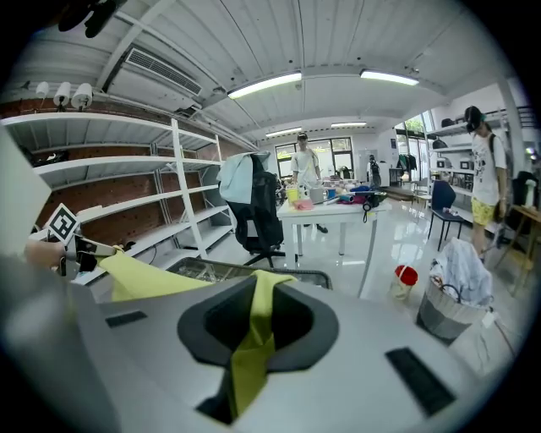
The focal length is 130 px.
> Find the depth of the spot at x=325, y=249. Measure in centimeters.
~150.1 cm
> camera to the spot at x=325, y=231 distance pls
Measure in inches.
~77.0 in
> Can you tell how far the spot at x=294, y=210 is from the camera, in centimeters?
~65.4 cm
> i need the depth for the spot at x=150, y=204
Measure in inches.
~59.2 in
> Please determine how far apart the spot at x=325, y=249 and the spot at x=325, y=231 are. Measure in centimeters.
~54.5 cm
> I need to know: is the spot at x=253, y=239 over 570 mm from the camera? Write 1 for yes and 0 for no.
1
